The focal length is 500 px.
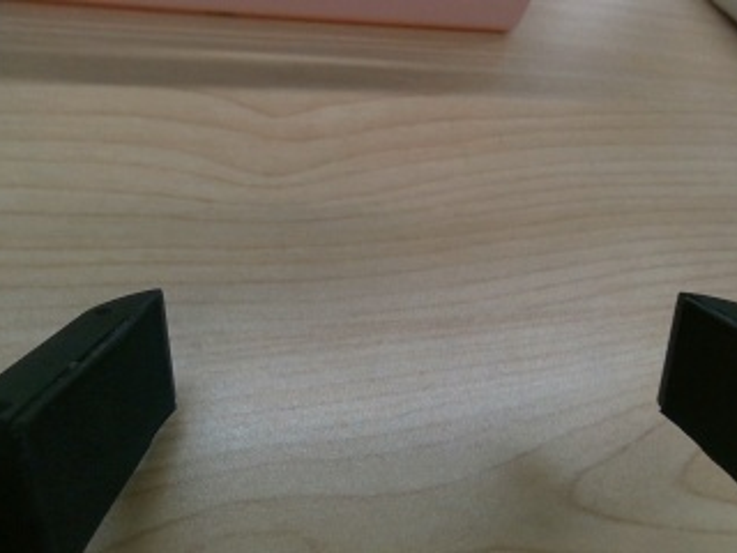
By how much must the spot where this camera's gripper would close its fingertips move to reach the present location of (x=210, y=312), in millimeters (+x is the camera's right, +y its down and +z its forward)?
(-46, 1, 1)

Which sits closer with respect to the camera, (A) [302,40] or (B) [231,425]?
(B) [231,425]

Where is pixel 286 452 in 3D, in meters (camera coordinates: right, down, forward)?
(-0.016, 0.036, 0.101)

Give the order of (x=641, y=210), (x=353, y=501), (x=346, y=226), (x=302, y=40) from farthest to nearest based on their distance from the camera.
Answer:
(x=302, y=40) → (x=641, y=210) → (x=346, y=226) → (x=353, y=501)

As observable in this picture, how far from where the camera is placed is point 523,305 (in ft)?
0.428

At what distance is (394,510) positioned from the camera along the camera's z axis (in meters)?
0.098

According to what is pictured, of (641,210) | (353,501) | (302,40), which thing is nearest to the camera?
(353,501)

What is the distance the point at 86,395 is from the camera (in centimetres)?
6.4

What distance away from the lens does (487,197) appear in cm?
15.0

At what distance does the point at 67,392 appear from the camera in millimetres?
60

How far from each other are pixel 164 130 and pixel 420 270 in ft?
0.274

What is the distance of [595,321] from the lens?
0.131m

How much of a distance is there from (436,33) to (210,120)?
0.327 feet

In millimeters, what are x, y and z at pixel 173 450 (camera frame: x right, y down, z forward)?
(-38, 34, 98)

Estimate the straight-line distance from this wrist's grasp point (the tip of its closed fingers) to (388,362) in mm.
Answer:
14

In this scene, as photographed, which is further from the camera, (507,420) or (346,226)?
(346,226)

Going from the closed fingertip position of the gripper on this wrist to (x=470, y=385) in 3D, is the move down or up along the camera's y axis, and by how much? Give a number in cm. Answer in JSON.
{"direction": "down", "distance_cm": 1.8}

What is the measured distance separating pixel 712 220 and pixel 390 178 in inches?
4.23

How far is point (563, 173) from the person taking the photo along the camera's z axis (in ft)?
0.529

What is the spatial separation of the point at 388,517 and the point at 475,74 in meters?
0.153

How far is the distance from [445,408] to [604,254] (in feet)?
0.234

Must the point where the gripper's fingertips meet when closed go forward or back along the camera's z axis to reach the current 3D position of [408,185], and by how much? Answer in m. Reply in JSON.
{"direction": "forward", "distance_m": 0.034}

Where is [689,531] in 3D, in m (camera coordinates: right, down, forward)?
(0.069, 0.054, 0.105)

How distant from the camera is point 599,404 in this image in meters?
0.118

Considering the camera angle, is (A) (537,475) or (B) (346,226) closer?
(A) (537,475)

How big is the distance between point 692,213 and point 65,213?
185 millimetres

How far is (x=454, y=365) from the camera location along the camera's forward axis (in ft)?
0.386
